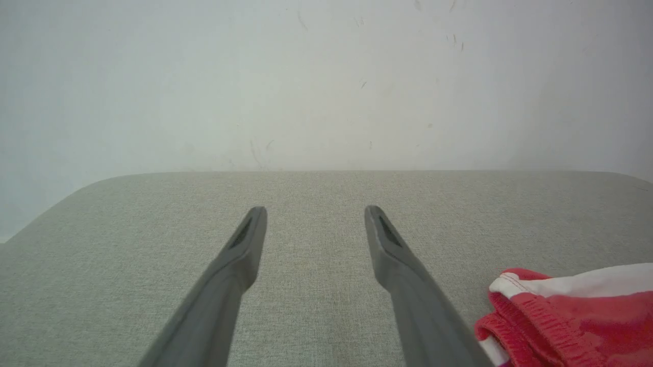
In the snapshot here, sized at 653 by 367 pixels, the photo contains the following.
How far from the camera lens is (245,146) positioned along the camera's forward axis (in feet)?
1.847

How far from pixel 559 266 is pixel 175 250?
15.13 inches

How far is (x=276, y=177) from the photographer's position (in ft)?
1.349

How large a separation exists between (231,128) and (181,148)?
0.129 meters

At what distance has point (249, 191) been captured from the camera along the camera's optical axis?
1.192 ft

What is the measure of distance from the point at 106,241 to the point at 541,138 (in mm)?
816

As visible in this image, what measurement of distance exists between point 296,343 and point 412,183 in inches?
11.11

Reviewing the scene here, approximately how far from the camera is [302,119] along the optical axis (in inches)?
20.94

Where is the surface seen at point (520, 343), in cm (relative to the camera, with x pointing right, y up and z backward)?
(12.9, -10.9, -15.8)

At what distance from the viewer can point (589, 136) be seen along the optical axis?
0.561 metres

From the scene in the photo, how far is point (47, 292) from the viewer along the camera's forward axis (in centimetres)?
21.8

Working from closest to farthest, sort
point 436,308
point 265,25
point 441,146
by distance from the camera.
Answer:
point 436,308 < point 265,25 < point 441,146

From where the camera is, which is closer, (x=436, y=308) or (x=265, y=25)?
(x=436, y=308)

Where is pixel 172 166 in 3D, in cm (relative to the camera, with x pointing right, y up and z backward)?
(-35.3, 2.6, -58.4)

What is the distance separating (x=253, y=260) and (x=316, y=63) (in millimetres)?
464

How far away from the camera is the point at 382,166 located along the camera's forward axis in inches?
23.40

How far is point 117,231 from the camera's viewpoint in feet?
0.951

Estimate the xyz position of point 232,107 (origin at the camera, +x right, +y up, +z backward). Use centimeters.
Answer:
(-18.9, 14.5, -51.7)

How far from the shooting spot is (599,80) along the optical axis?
1.617 feet

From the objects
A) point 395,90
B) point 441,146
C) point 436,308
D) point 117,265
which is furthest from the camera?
point 441,146

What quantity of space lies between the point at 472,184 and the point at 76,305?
19.21 inches

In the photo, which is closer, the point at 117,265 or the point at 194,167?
the point at 117,265

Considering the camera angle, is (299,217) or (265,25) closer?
(299,217)
